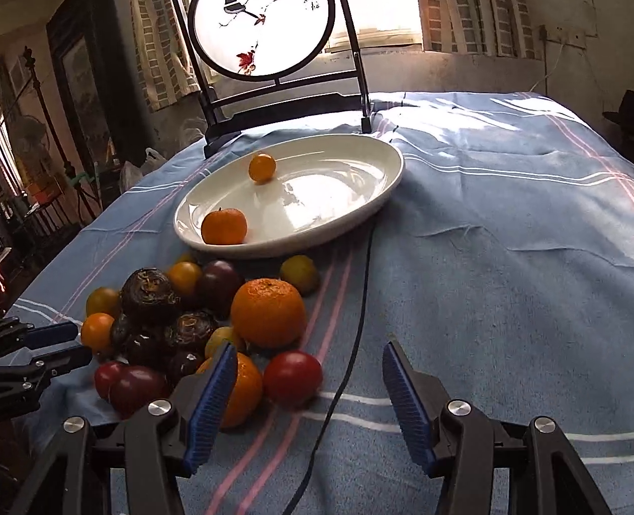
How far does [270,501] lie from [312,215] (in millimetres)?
248

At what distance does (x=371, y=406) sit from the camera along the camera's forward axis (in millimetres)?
138

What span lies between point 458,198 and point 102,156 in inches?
78.05

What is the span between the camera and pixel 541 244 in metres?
0.204

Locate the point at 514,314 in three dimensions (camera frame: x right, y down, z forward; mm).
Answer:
(122, 34, 162)

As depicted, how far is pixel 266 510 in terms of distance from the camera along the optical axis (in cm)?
10.1

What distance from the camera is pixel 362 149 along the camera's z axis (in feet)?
1.208

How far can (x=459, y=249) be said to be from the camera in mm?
216

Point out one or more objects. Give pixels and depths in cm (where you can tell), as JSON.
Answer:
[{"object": "red tomato", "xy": [292, 376], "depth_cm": 14.7}, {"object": "small orange fruit", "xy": [262, 168], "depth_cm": 38.5}, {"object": "large orange", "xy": [268, 312], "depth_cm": 17.2}, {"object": "black stand", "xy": [264, 10], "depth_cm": 46.2}, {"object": "thin black cable", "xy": [364, 301]}, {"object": "white plate", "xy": [360, 169], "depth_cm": 35.3}]

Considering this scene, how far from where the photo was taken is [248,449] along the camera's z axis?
0.444 ft

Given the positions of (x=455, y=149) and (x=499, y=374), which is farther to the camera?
(x=455, y=149)

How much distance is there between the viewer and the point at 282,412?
0.502ft

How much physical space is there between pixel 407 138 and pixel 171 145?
4.819 ft

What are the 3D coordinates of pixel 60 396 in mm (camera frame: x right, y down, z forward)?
(-202, 107, 162)

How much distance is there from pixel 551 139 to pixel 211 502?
57.9cm

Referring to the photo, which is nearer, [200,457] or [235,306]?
[200,457]

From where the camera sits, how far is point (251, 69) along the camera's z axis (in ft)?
1.795

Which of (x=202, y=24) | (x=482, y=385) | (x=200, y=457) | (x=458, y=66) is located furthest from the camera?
(x=458, y=66)
